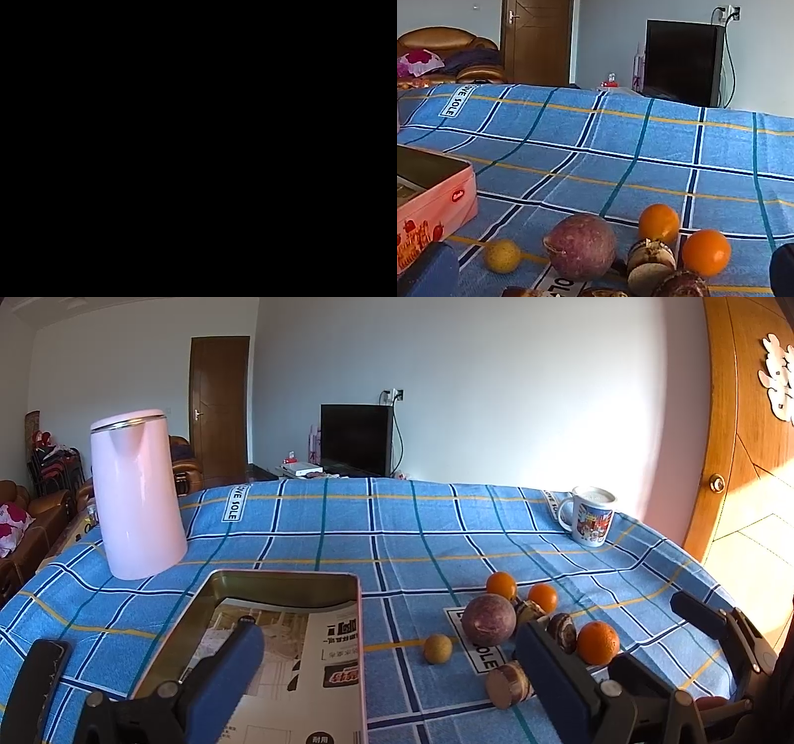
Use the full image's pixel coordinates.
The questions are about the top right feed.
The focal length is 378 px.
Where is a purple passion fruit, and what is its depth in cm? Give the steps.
Location: (579, 246)
Edge pixels: (549, 260), (616, 235)
Span in pixels = √((616 - 549)² + (260 - 235)²) = 72 px
True span ≈ 4.7 cm
Depth = focal length · true span / span in pixels = 378 · 4.7 / 72 = 24.7 cm
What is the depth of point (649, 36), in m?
2.32
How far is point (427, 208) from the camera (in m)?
0.26
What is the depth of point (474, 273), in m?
0.24
